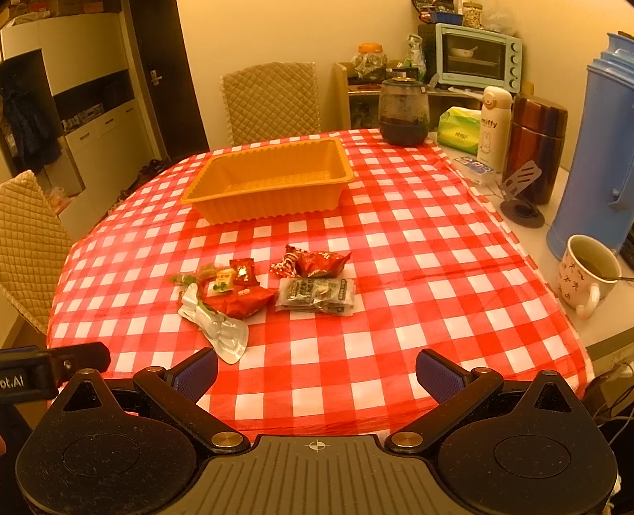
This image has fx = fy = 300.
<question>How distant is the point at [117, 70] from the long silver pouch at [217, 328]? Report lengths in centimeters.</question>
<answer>326.2cm</answer>
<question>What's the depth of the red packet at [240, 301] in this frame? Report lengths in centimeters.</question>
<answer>32.6cm</answer>
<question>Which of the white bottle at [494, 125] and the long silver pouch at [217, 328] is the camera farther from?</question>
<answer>the white bottle</answer>
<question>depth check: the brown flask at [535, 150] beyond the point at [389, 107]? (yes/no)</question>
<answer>no</answer>
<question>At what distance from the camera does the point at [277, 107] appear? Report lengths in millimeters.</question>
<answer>1268mm</answer>
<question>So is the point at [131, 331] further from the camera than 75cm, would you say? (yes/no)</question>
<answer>no</answer>
